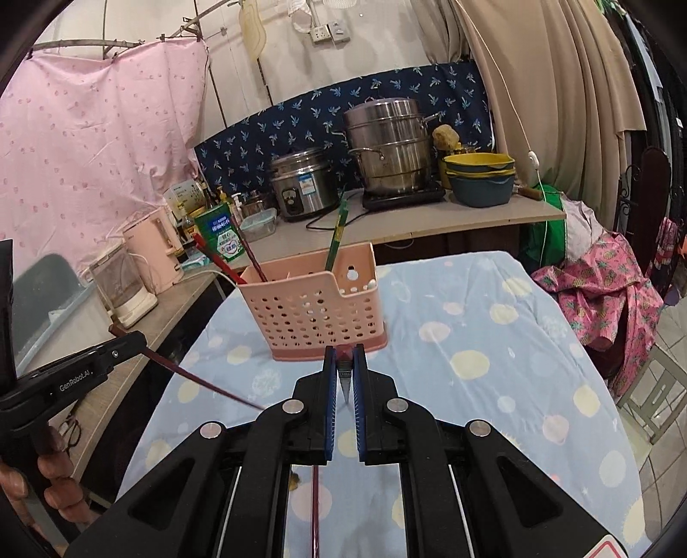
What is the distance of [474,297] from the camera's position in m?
0.43

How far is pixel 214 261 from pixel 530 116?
1223mm

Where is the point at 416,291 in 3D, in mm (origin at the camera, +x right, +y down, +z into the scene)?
(132, 5, 483)

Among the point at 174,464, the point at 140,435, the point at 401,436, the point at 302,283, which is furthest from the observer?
the point at 140,435

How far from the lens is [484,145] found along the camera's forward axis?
876 millimetres

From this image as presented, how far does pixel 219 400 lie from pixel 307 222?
28.97 inches

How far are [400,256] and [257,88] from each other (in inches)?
44.42

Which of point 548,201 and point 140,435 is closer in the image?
point 140,435

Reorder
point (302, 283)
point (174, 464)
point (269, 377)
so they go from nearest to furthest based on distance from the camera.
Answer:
point (174, 464) < point (302, 283) < point (269, 377)

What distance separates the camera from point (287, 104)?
97.5 centimetres

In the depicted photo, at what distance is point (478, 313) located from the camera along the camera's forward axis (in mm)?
390

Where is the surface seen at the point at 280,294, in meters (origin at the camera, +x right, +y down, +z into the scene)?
(-0.084, 0.008, 0.336)

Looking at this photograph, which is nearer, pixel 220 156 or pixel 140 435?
pixel 140 435

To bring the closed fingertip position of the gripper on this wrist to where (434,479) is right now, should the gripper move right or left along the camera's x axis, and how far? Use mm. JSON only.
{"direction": "right", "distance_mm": 18}

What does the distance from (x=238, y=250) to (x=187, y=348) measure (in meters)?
0.36

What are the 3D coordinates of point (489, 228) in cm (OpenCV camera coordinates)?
(45.2, -18.7, 73.4)

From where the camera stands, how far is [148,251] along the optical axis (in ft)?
2.14

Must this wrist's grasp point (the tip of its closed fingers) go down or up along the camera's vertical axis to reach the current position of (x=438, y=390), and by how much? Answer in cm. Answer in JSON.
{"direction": "down", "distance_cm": 8.9}

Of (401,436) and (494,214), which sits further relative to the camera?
(494,214)

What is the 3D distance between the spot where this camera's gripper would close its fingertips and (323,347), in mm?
263

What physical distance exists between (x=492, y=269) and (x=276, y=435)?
1.742ft

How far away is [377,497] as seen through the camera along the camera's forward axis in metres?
0.20

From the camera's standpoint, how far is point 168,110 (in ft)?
2.69

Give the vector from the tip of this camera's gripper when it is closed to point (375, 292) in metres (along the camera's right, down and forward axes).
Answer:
(0.037, -0.031, 0.212)

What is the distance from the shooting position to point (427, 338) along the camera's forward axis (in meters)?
0.38

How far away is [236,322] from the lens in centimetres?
52.5

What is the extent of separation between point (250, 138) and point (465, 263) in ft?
3.71
